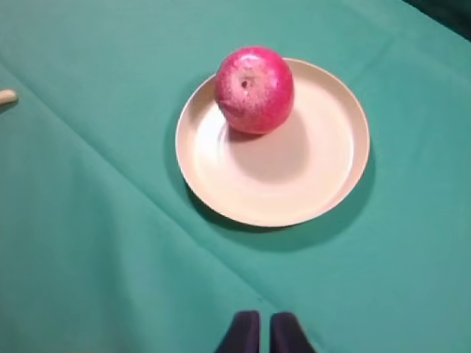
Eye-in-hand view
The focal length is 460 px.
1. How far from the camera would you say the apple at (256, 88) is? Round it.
roughly 40 centimetres
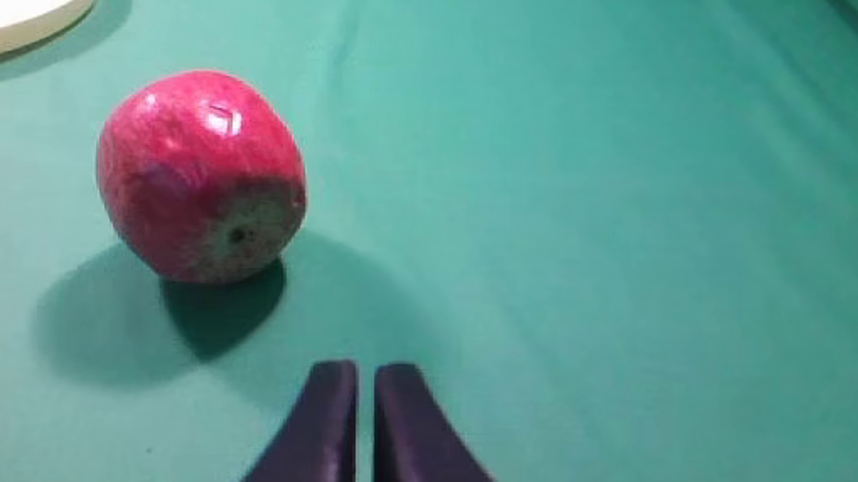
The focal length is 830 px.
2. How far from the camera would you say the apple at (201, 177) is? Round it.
roughly 29 centimetres
